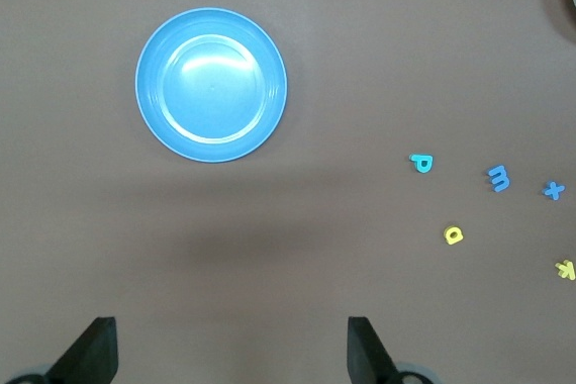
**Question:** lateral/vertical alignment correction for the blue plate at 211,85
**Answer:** left: 53 mm, up: 154 mm

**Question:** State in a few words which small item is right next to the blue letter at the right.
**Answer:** A blue plus sign

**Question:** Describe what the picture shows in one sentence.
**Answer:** A blue plate and several small colourful letter and symbol pieces lie on a plain grey-brown surface, with two dark gripper fingers at the bottom edge.

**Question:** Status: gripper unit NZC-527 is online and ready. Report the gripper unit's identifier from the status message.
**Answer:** The gripper unit's identifier is NZC-527.

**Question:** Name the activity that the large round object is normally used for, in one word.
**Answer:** Eating

